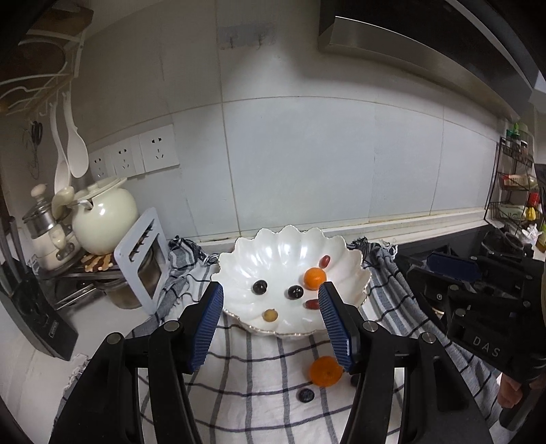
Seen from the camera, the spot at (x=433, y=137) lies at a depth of 0.403 metres.
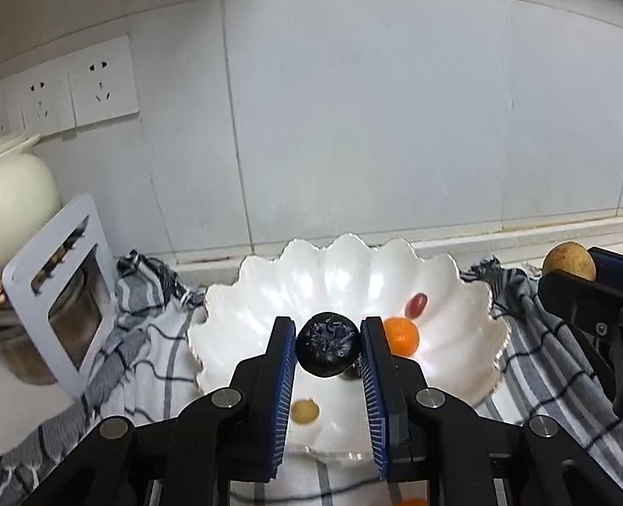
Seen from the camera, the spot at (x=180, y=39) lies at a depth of 0.330 metres.
